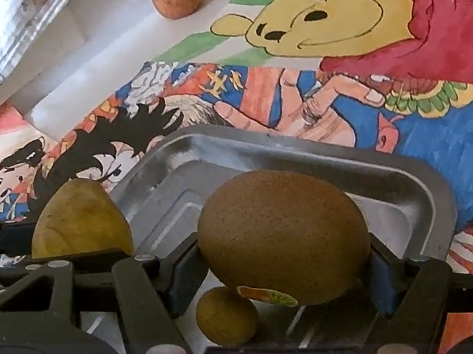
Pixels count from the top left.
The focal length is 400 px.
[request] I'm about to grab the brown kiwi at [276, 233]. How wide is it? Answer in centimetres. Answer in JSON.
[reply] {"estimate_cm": 5.5}
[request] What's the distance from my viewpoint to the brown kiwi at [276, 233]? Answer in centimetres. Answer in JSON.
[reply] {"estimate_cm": 11.2}
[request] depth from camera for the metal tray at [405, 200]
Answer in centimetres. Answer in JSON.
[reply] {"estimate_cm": 17.9}
